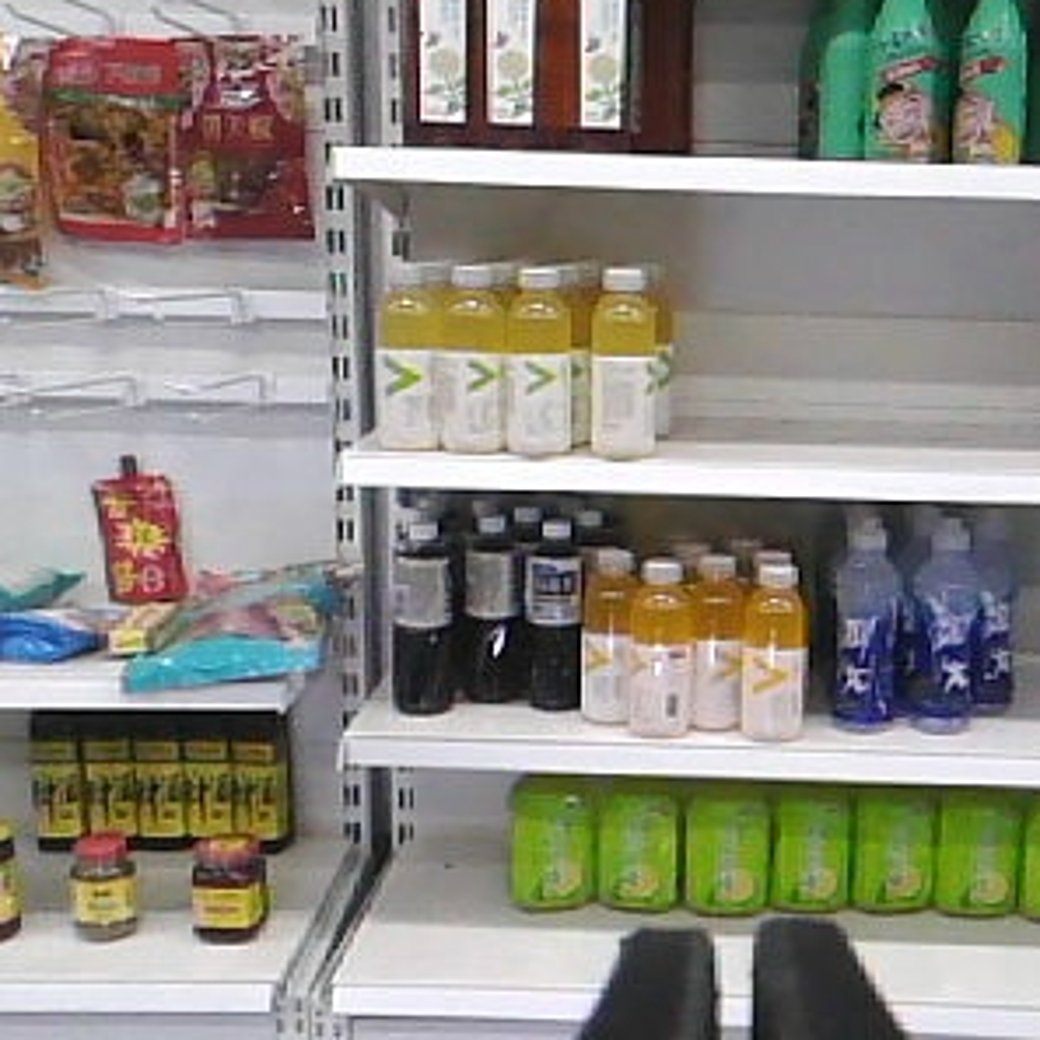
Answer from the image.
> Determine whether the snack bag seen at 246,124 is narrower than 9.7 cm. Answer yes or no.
No.
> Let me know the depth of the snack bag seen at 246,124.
~77.2 in.
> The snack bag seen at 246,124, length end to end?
~8.5 in.
